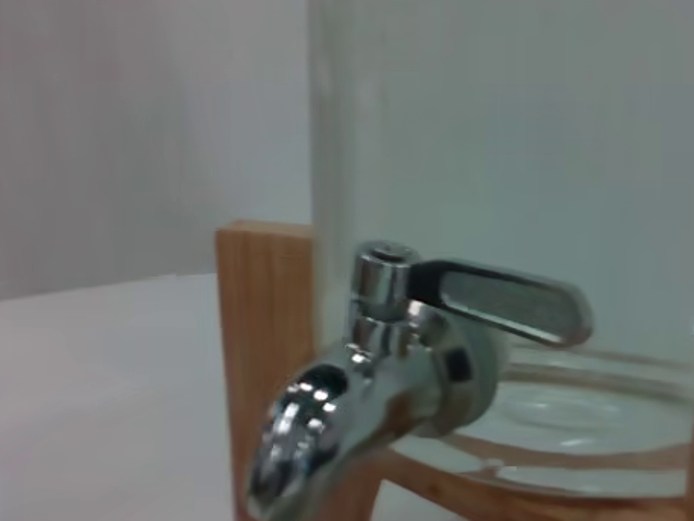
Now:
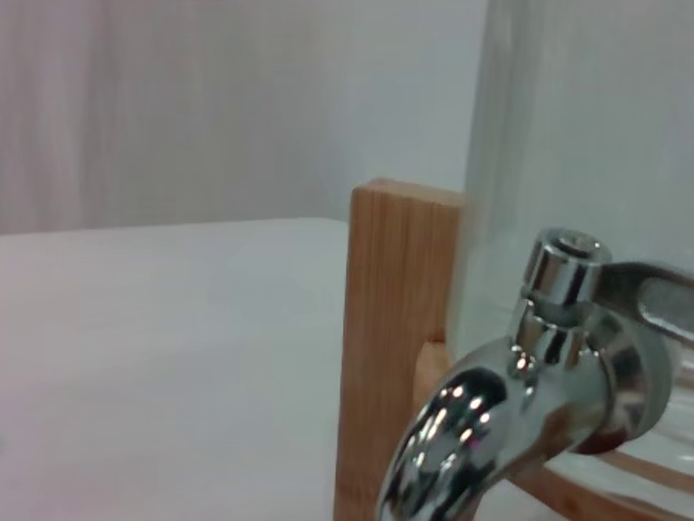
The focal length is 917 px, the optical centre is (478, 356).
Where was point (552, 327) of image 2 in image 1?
[379, 324]
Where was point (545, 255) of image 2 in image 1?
[364, 263]
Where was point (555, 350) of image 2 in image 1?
[385, 343]
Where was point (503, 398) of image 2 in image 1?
[345, 389]
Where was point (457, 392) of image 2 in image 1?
[304, 388]
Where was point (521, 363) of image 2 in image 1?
[358, 358]
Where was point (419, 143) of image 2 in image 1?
[312, 189]
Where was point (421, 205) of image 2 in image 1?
[277, 236]
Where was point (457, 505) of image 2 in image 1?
[309, 489]
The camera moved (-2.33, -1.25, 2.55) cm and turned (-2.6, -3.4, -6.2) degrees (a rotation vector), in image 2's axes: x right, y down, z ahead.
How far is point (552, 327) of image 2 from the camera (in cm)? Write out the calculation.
Same point in image 1: (379, 324)
Lens distortion: small
Corrected for the turn = (379, 324) rotated by (2.6, 3.4, 6.2) degrees = (440, 275)
Disparity in x = 440 - 552 = -112 px
Pixels from centre = 440 - 478 = -38 px
Depth = (focal length * move right - pixels from centre * move ahead) / disparity = (917 * (-2.33) - (-38) * 2.55) / (-112) = (-2136.61 - (-96.9)) / (-112) = -2039.71 / (-112) = 18.2 cm
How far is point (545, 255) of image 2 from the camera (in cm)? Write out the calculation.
Same point in image 1: (364, 263)
Lens distortion: small
Corrected for the turn = (364, 263) rotated by (2.6, 3.4, 6.2) degrees = (431, 213)
Disparity in x = 431 - 545 = -114 px
Pixels from centre = 431 - 478 = -47 px
Depth = (focal length * move right - pixels from centre * move ahead) / disparity = (917 * (-2.33) - (-47) * 2.55) / (-114) = (-2136.61 - (-119.85)) / (-114) = -2016.76 / (-114) = 17.7 cm
